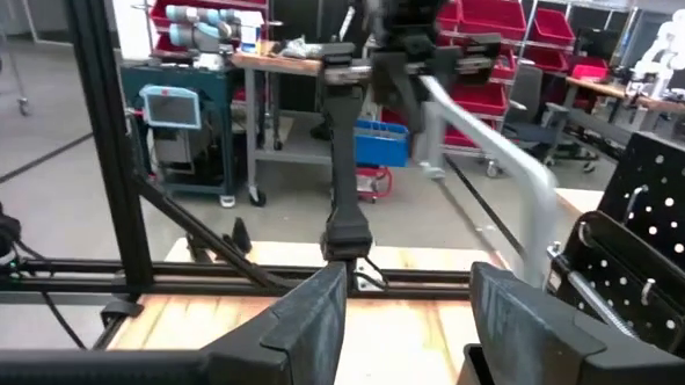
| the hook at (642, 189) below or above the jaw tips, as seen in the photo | Above |
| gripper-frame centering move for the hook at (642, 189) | Right: 8.5 inches, then down: 1.5 inches |
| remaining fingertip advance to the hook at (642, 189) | 7.9 inches |
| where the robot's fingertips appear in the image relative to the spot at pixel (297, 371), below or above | Above |
